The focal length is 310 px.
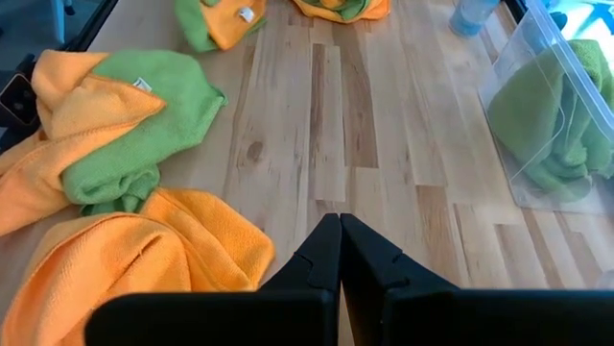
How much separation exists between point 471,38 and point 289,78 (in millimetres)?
362

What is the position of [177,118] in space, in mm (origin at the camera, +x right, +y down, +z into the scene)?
(-150, -61, 344)

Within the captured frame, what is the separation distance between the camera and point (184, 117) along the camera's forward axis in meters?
0.349

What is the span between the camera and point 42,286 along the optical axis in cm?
23.3

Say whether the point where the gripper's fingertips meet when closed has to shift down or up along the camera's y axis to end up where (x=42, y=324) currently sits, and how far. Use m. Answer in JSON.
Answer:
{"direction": "down", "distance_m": 0.089}

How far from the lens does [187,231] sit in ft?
0.985

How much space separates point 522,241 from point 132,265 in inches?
16.15

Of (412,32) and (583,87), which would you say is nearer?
(583,87)

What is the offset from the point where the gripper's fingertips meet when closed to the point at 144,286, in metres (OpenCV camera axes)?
(-0.153, 0.077, 0.151)

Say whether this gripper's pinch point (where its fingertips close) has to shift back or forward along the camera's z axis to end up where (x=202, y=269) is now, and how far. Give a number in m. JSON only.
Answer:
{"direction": "forward", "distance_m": 0.172}

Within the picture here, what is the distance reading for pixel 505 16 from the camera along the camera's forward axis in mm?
624

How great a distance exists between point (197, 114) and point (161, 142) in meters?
0.063

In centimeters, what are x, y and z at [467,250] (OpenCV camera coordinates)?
(17.3, 8.6, 34.7)

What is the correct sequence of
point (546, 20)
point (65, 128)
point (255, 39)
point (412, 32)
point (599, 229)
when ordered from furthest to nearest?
point (412, 32) > point (255, 39) > point (599, 229) > point (546, 20) > point (65, 128)

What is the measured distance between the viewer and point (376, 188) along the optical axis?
374 mm

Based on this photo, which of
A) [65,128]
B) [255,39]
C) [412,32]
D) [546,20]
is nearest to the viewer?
[65,128]

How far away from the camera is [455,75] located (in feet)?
1.656

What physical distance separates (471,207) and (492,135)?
0.132 m

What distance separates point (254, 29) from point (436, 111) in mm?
313

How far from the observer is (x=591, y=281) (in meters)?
0.346

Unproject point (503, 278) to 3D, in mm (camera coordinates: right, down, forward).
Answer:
(206, 113, 334)

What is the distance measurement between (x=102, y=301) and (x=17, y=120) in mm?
227

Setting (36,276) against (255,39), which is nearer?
(36,276)

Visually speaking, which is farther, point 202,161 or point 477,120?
point 477,120

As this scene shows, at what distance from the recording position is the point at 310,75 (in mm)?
462

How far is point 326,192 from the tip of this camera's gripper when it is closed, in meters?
0.253

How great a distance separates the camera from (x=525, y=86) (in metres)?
0.383
